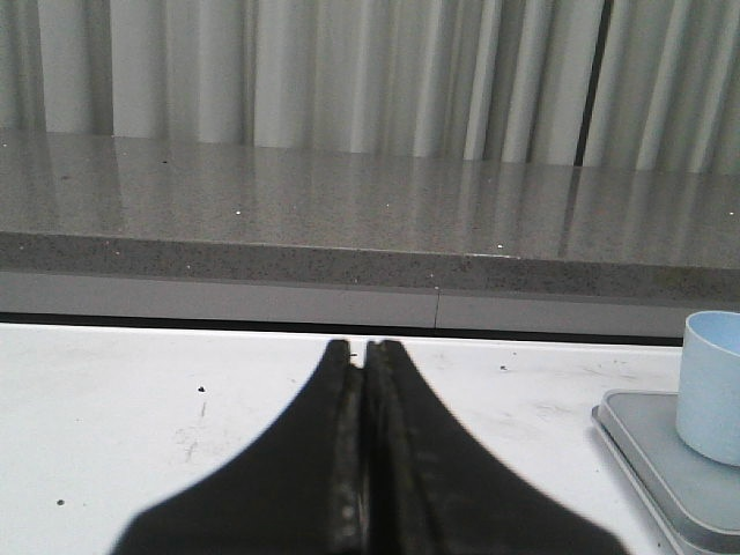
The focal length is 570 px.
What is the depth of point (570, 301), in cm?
59.9
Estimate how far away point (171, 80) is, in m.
1.10
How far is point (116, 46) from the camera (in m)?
1.04
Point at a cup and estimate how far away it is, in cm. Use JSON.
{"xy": [708, 413], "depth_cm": 36.8}
